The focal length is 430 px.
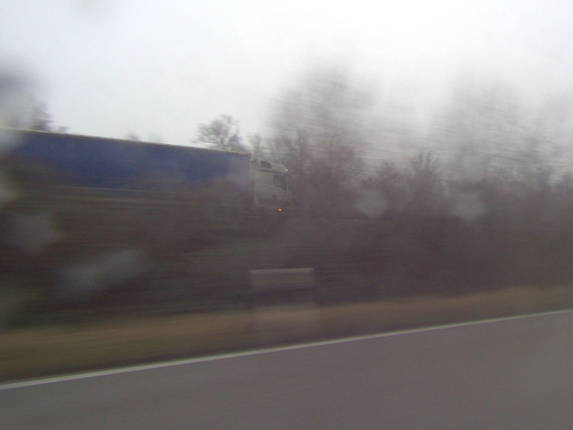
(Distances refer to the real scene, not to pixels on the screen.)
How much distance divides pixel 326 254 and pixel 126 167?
50.7 feet

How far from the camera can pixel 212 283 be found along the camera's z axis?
9791 millimetres

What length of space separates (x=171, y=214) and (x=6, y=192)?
3.23 meters

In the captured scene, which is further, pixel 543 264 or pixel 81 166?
pixel 81 166

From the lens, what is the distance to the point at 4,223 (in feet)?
30.4

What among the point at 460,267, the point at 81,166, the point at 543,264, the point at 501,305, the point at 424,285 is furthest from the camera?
the point at 81,166

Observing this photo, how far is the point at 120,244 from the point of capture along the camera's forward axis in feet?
30.5

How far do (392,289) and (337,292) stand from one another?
1.47 m

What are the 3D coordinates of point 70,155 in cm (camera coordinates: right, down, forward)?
(-1030, -271, 2226)

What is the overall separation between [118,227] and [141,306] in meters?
1.67

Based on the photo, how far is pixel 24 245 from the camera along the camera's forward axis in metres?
9.33

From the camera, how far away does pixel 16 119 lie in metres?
21.4

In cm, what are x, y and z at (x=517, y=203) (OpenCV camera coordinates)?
(823, -41, 1448)

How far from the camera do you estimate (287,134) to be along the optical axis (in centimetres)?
1579

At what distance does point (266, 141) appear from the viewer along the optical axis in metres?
17.1

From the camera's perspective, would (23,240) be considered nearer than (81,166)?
Yes

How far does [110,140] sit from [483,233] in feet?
60.2

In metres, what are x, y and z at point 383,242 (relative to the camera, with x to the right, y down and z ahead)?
(2.67, 0.71, 11.58)

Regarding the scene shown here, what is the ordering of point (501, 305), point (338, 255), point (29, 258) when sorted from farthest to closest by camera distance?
point (338, 255)
point (29, 258)
point (501, 305)

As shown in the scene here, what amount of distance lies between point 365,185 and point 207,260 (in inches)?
191

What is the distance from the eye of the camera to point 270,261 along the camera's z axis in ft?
32.9

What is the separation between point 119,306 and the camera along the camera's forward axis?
30.7 feet

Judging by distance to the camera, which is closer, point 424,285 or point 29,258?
point 29,258
